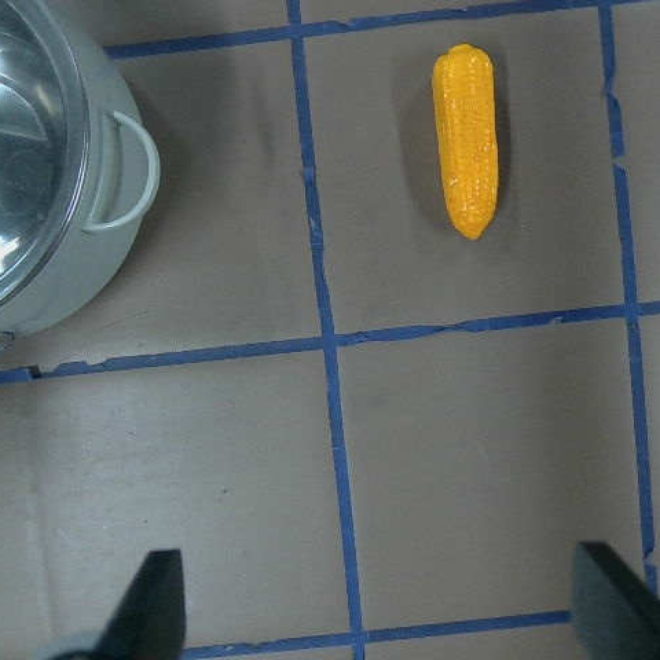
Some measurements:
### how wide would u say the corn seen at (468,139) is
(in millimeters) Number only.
43

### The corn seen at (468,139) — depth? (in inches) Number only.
17.9

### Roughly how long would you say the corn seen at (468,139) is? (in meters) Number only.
0.138

